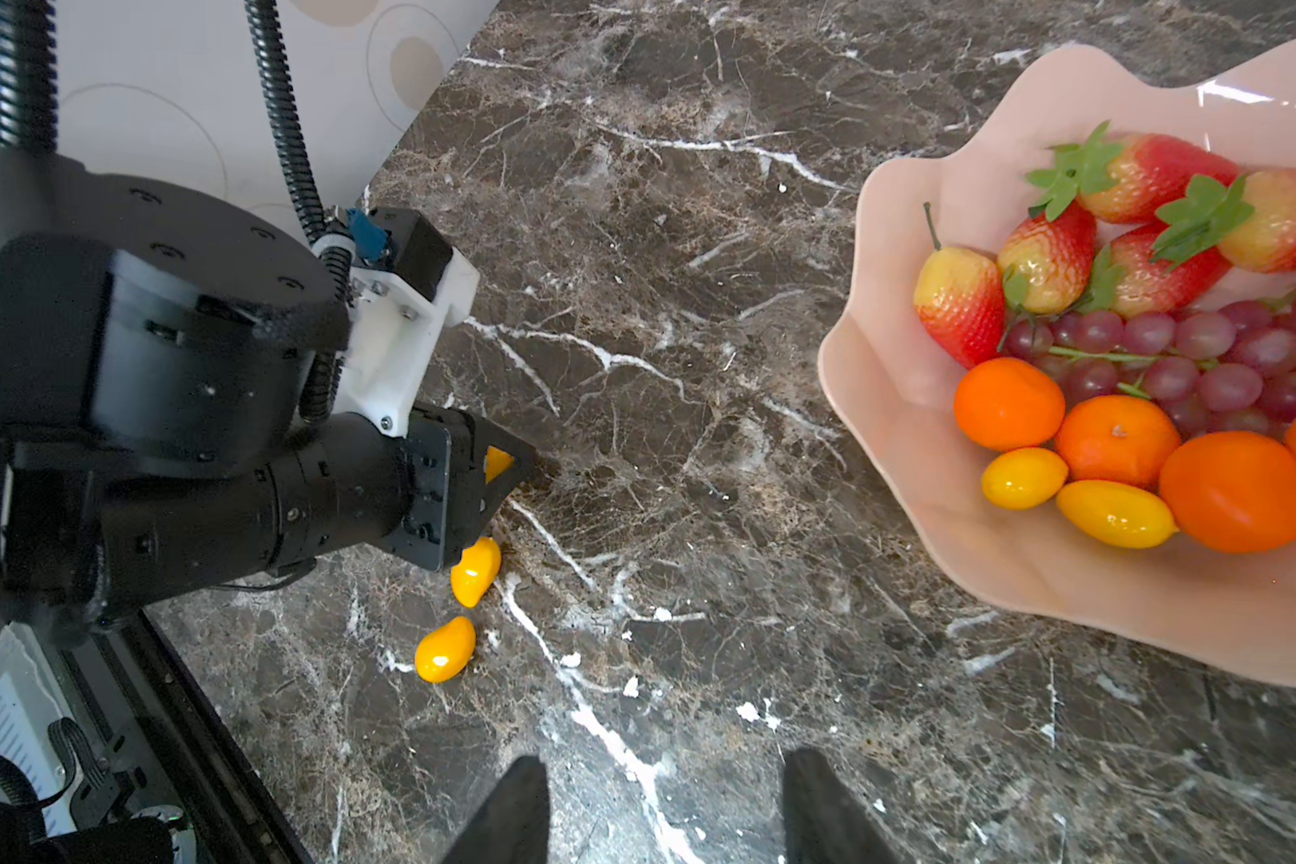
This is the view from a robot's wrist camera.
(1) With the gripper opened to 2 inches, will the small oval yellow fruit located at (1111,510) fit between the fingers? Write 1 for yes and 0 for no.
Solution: 1
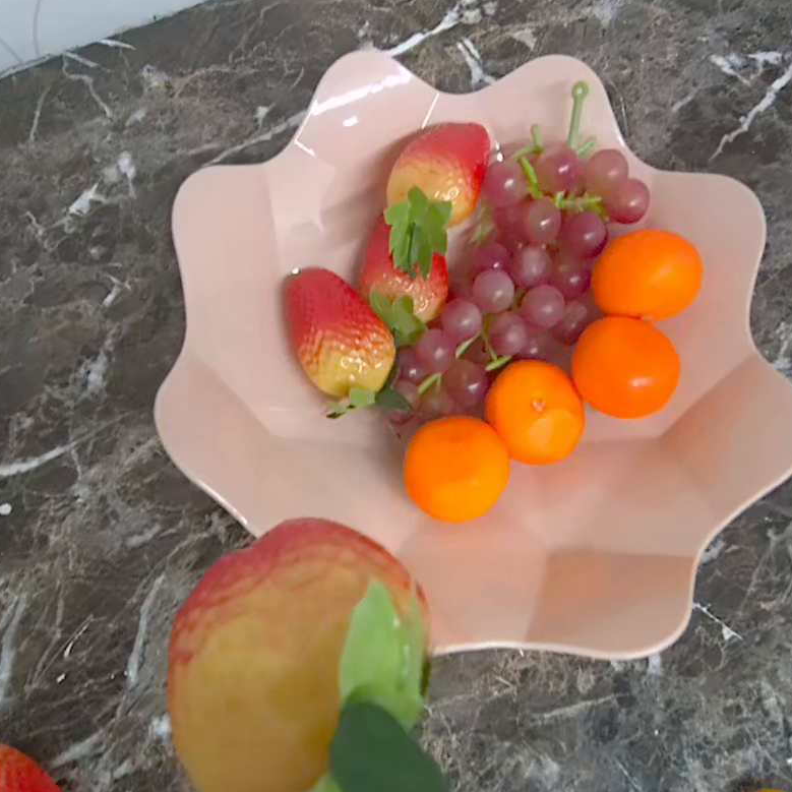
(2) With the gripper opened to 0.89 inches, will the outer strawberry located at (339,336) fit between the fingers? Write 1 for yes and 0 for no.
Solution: 0
